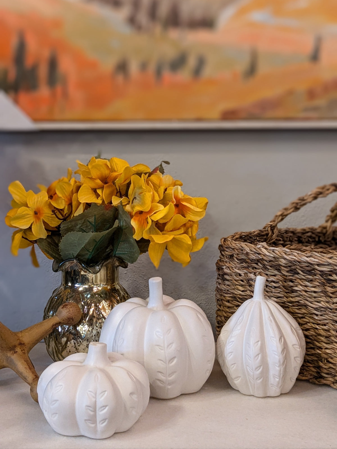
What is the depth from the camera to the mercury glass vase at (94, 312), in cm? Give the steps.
Edges: (74, 259), (74, 353)
True size parallel to the image plane ~ 16.1 cm
Apparent size = 353 - 259 = 94 px
Focal length ~ 440 px
Distance from the camera = focal length * true size / apparent size = 440 * 16.1 / 94 = 75.4 cm
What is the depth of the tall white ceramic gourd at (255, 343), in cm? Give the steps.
Edges: (260, 276), (260, 397)
True size parallel to the image plane ~ 18.2 cm
Apparent size = 397 - 276 = 121 px
Distance from the camera = focal length * true size / apparent size = 440 * 18.2 / 121 = 66.2 cm
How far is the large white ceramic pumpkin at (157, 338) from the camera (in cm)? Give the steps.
Edges: (117, 305), (199, 390)
True size parallel to the image plane ~ 17.7 cm
Apparent size = sqrt((199 - 117)**2 + (390 - 305)**2) = 118 px
Distance from the camera = focal length * true size / apparent size = 440 * 17.7 / 118 = 66.0 cm
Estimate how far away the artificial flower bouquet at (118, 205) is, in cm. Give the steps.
Edges: (7, 212), (204, 214)
True size parallel to the image plane ~ 33.0 cm
Apparent size = sqrt((204 - 7)**2 + (214 - 212)**2) = 197 px
Distance from the camera = focal length * true size / apparent size = 440 * 33.0 / 197 = 73.7 cm
